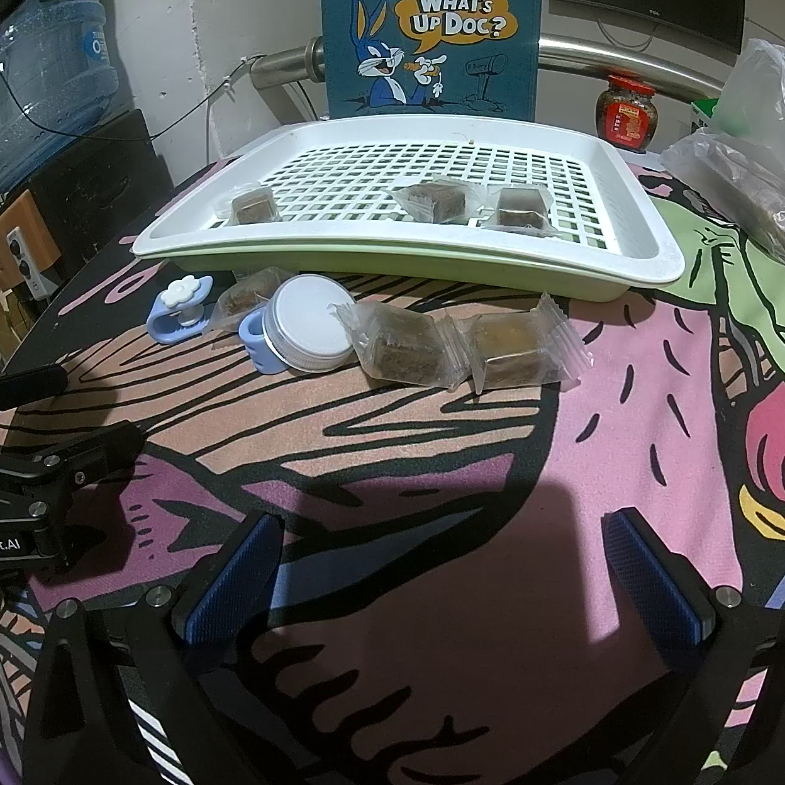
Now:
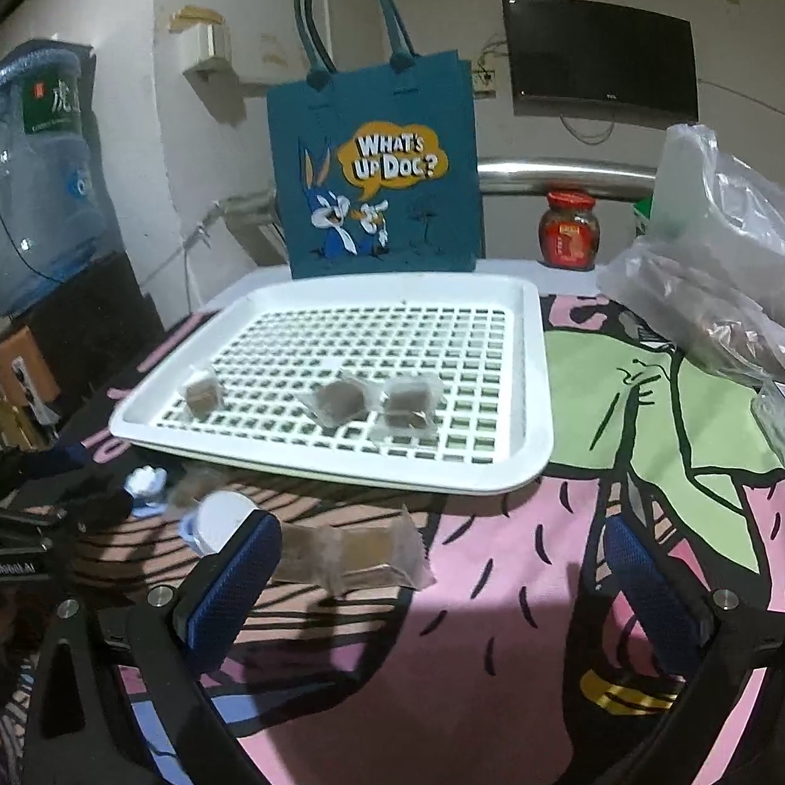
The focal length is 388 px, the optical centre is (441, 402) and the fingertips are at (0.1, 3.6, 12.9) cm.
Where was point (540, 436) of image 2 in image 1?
[670, 247]
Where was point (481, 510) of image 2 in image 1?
[607, 318]
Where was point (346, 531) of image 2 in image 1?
[474, 320]
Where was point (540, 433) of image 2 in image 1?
[668, 244]
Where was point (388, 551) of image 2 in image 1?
[537, 337]
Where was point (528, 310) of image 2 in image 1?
[613, 158]
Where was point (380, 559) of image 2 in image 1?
[531, 344]
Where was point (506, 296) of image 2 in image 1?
[581, 149]
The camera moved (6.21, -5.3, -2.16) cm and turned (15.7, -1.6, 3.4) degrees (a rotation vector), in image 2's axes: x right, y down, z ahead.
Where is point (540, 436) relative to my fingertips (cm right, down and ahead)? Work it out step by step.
Match in image 1: (670, 247)
Lens distortion: too large to triangulate
Depth by eye ≈ 18.3 cm
Right of the camera ≈ 4.8 cm
Down from the camera ≈ 1.7 cm
Offset = (right, down, depth) - fingertips = (4.8, 1.7, 18.3) - (0.1, 3.6, 12.9) = (4.7, -1.9, 5.4) cm
Between the fingers? no
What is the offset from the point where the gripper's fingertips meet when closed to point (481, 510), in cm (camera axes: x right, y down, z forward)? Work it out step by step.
Match in image 1: (607, 318)
Lens distortion: too large to triangulate
Depth by eye ≈ 19.3 cm
Right of the camera ≈ 2.1 cm
Down from the camera ≈ 5.5 cm
Offset = (right, down, depth) - fingertips = (2.1, 5.5, 19.3) - (0.1, 3.6, 12.9) = (2.0, 1.9, 6.4) cm
Between the fingers? no
